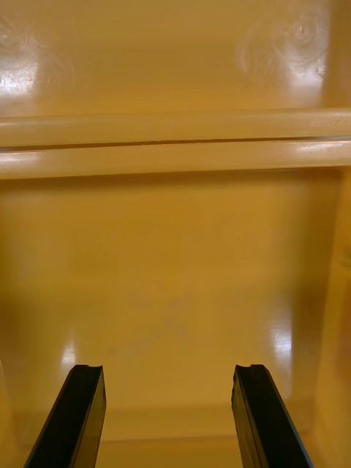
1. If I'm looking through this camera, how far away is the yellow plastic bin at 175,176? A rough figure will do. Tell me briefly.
Measured from the camera, the yellow plastic bin at 175,176 is 23cm away.
